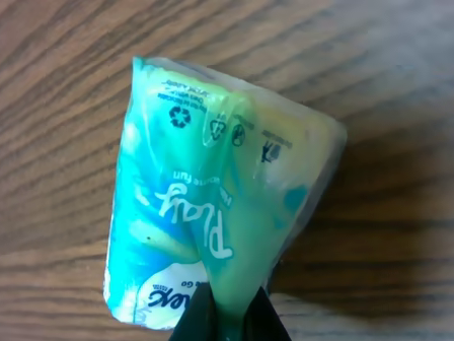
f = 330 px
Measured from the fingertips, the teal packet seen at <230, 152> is 2 in away.
